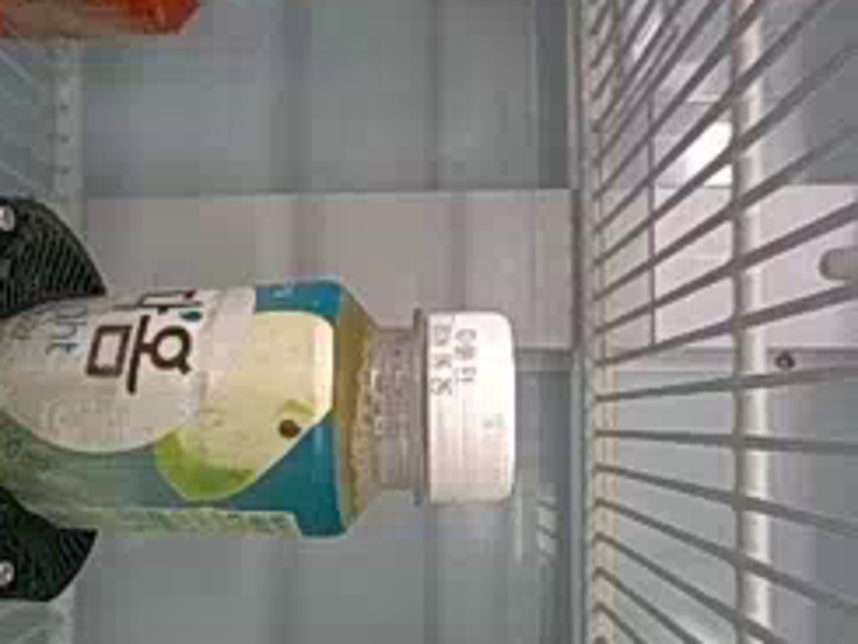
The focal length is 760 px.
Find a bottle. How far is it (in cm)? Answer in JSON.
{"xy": [173, 411], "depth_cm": 14.2}
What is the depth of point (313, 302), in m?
0.148
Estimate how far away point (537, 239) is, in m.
0.396
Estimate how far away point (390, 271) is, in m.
0.403
